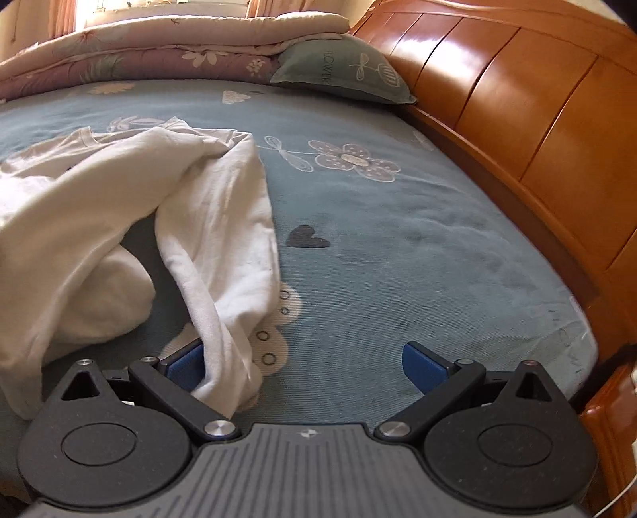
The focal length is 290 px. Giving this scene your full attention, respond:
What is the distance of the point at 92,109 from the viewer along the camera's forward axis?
17.84 inches

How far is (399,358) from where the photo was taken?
212 mm

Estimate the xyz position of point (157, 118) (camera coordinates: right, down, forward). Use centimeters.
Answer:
(-27.8, -28.6, 43.9)

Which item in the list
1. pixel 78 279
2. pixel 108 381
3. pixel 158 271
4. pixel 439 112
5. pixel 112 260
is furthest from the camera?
pixel 439 112

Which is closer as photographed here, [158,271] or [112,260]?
[112,260]

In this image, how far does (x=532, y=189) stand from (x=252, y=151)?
0.517 meters

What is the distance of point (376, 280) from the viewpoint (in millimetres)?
264

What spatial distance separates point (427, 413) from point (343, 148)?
510mm

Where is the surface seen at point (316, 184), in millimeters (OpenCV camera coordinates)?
(11, -115, 368)

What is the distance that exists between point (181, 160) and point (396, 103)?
798 millimetres

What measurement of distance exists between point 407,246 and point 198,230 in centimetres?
21.6

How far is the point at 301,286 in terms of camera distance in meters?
0.241

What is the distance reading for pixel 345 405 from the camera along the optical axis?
7.09 inches

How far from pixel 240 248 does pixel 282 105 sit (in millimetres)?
553

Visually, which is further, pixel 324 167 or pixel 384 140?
pixel 384 140

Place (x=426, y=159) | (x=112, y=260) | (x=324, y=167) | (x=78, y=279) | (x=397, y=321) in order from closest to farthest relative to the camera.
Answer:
(x=78, y=279)
(x=112, y=260)
(x=397, y=321)
(x=324, y=167)
(x=426, y=159)

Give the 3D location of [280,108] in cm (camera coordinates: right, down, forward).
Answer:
(-6.2, -37.4, 59.4)

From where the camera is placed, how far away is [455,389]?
6.9cm

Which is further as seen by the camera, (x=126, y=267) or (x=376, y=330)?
(x=376, y=330)

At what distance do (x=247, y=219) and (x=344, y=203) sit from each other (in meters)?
0.135

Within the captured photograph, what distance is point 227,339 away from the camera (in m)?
0.134

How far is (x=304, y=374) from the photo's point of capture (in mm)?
189

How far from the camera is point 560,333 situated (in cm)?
27.3
